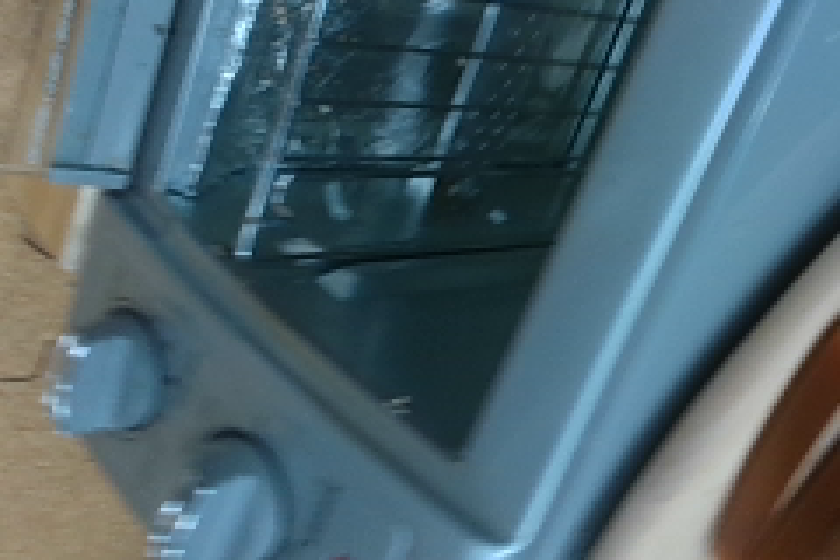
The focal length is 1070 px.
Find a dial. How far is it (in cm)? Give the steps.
Position in the image: (106, 369)
Opposite edges: (96, 326), (109, 427)
Apparent size = sqrt((109 - 96)^2 + (427 - 326)^2) = 102 px
Real size ≈ 3.0 cm
Distance = focal length * real size / apparent size = 1070 * 3.0 / 102 = 31.5 cm
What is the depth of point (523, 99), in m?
0.44
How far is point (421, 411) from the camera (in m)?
0.28
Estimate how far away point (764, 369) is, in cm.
25.6
